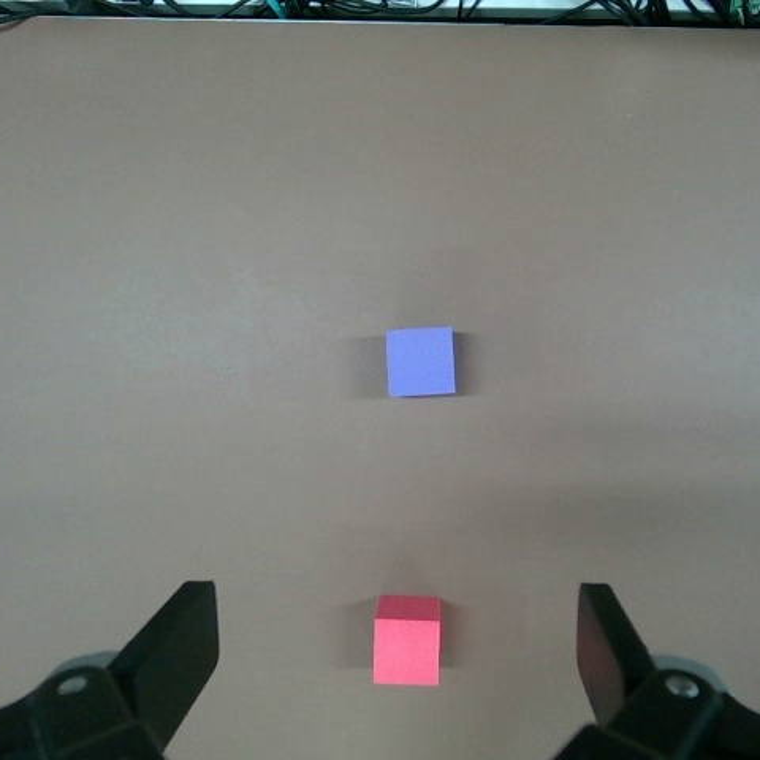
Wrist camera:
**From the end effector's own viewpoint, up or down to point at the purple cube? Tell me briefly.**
Nudge it up.

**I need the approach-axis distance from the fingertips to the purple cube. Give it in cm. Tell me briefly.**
Still 39.9cm.

